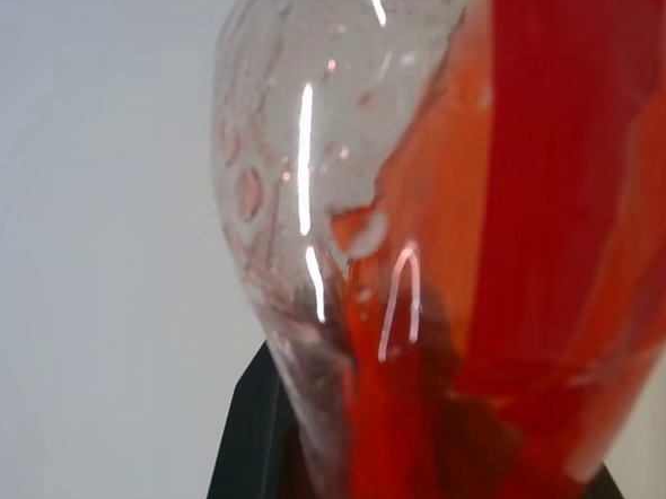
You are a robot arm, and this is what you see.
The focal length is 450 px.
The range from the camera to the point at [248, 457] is 2.3 inches.
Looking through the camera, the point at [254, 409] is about 2.6 inches away.
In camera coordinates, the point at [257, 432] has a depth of 2.4 inches.
